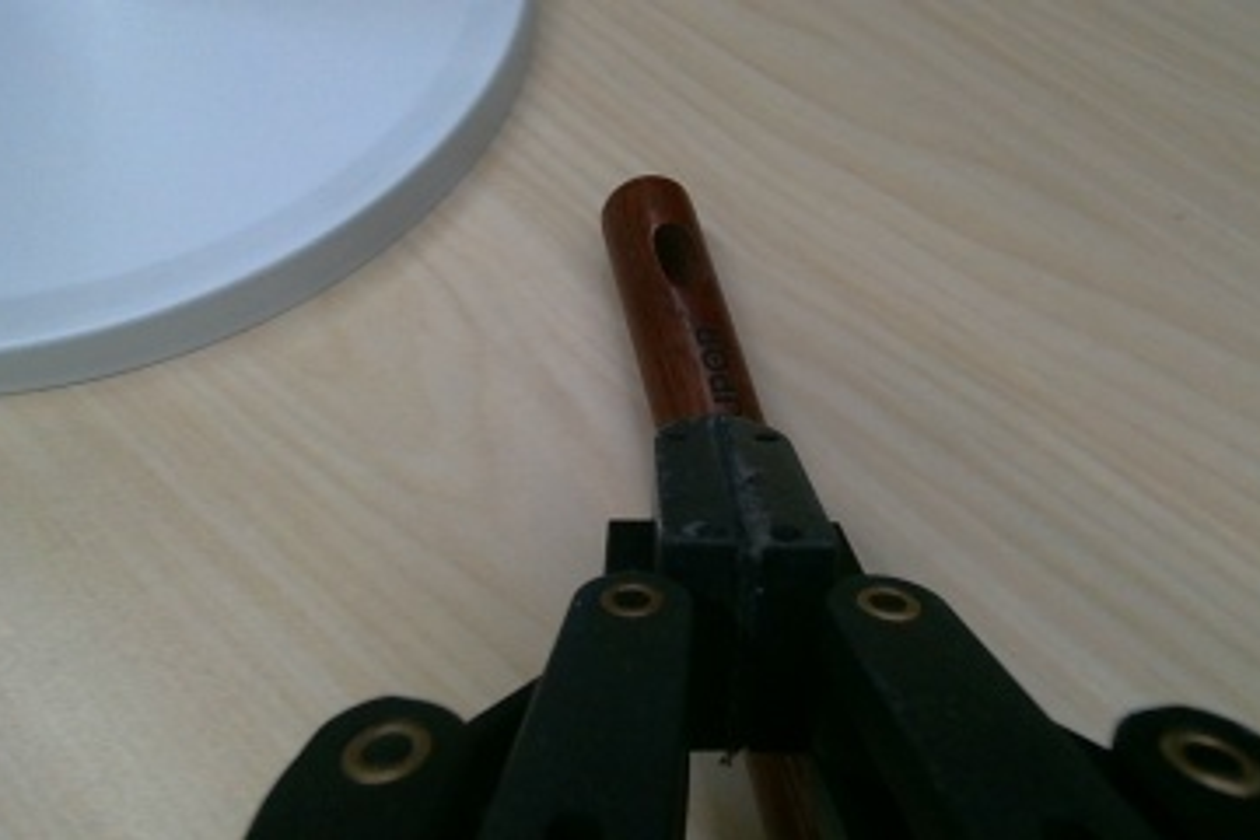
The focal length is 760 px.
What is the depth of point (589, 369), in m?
0.14
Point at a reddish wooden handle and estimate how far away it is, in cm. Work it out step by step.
Location: (687, 355)
Endpoints: (629, 322), (718, 292)
Apparent size = sqrt((718 - 629)**2 + (322 - 292)**2) = 94 px
True size ~ 1.5 cm
Depth = focal length * true size / apparent size = 760 * 1.5 / 94 = 12.1 cm
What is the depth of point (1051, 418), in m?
0.15
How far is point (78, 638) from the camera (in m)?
0.12
